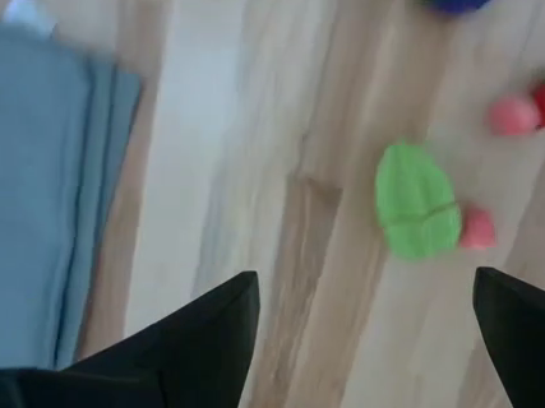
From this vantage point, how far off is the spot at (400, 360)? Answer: Maybe 0.314 m.
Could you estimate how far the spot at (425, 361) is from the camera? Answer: 0.313 m or so.
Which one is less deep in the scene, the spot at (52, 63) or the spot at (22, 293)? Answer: Should be the spot at (52, 63).
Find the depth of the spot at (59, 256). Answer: Looks like 0.296 m.
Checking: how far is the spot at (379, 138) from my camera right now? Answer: It's roughly 0.272 m from the lens.
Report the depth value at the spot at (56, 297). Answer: The camera is 0.303 m from the spot at (56, 297).
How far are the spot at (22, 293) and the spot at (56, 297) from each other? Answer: 0.021 m or so.
